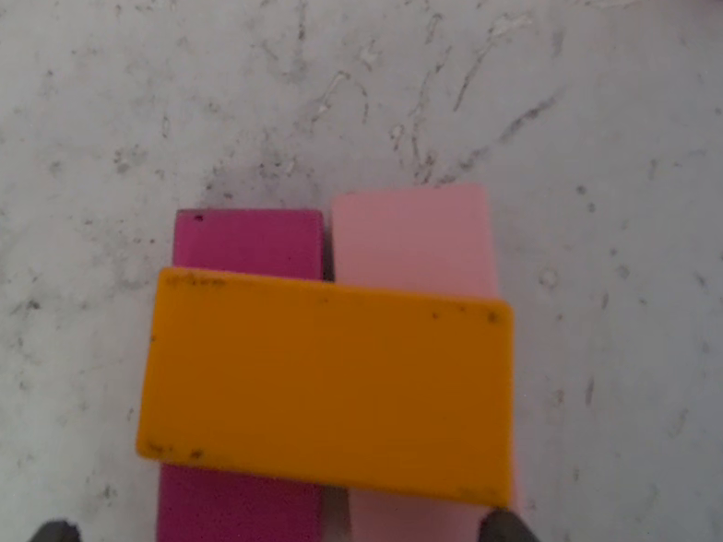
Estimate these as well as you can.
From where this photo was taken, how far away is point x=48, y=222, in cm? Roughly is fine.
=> The camera is 13 cm from point x=48, y=222.
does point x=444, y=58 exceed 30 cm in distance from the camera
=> No
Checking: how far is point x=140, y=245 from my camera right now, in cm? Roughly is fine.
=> 13 cm or so.
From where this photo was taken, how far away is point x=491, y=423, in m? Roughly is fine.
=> Close to 0.10 m.
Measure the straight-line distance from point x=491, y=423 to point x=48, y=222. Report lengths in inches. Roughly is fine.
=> My estimate is 4 in.
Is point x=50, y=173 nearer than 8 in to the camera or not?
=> Yes
